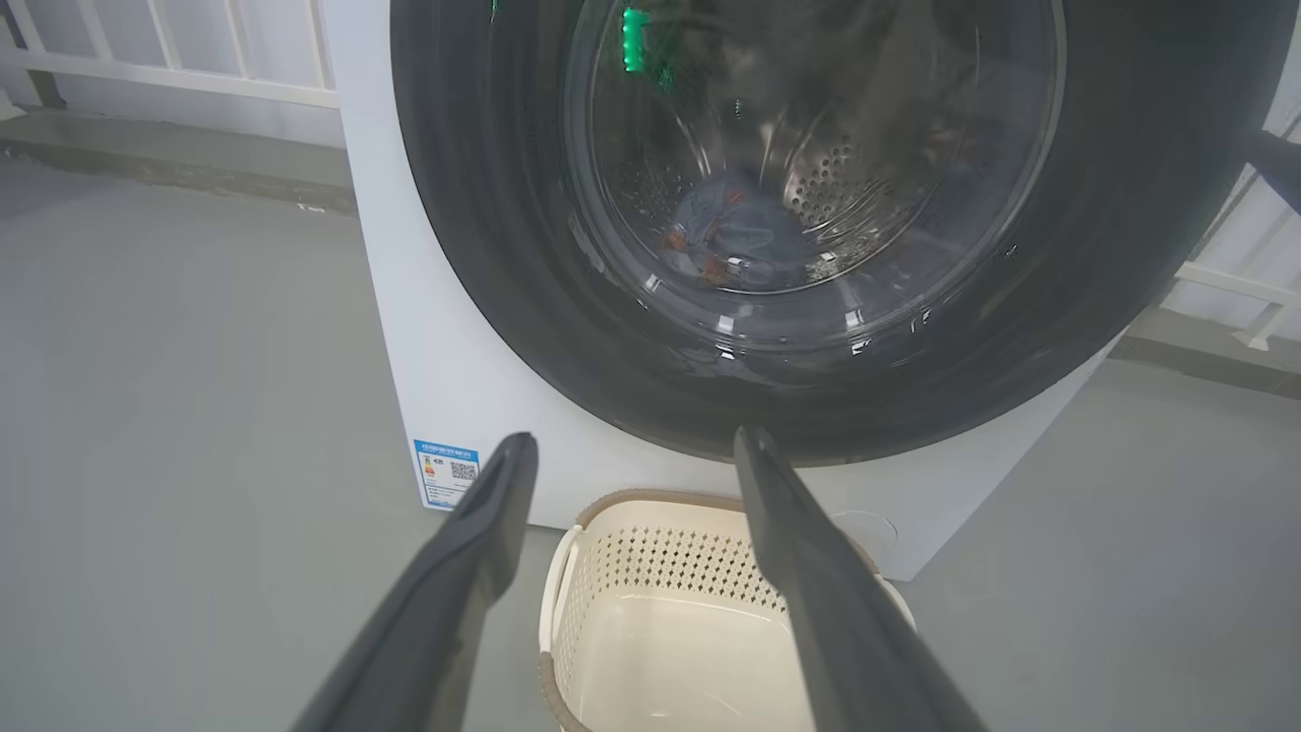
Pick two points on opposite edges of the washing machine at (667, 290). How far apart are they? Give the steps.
True size: about 53.1 cm
Endpoints: (375, 290), (1160, 290)
Size in the image = 1160 - 375 = 785 px
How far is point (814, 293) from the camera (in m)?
0.41
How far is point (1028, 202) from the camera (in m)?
0.30
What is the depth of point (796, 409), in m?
0.37
